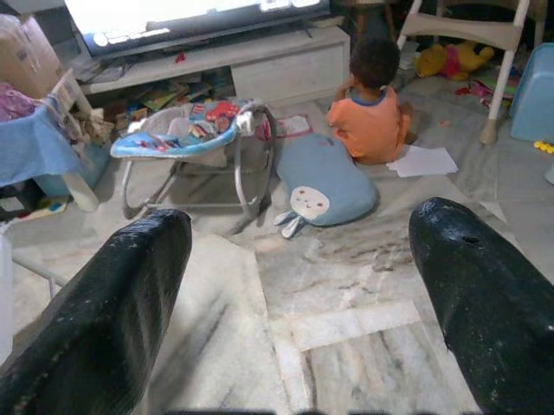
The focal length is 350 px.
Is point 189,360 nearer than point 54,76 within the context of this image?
Yes

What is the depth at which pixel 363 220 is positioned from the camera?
3.716ft

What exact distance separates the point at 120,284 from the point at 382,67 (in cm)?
117.5

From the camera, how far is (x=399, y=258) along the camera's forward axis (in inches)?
39.59

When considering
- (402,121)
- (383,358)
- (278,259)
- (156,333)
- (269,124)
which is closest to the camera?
(156,333)

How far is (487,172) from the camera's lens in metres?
1.23

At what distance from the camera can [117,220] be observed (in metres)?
1.32

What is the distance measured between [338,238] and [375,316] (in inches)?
10.78

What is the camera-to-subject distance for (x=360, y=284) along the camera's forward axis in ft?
3.17

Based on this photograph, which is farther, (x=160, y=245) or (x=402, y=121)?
(x=402, y=121)

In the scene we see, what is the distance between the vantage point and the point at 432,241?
88 millimetres

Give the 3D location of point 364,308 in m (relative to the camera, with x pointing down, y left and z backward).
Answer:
(0.255, -0.223, -0.916)

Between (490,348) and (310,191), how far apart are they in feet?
3.51

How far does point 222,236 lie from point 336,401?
59.9cm

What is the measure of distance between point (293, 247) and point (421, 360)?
1.506 feet

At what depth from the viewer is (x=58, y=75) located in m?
1.31

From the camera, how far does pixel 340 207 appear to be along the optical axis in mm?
1071

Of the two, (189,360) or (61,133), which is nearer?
(189,360)

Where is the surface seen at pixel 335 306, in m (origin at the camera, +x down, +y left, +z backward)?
(0.254, -0.148, -0.928)

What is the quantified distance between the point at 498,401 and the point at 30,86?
1.46 metres

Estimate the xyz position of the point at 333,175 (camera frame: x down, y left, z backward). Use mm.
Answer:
(-110, -179, -1158)

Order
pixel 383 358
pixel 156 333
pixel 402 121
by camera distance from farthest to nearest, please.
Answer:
1. pixel 402 121
2. pixel 383 358
3. pixel 156 333

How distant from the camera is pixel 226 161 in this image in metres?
1.10
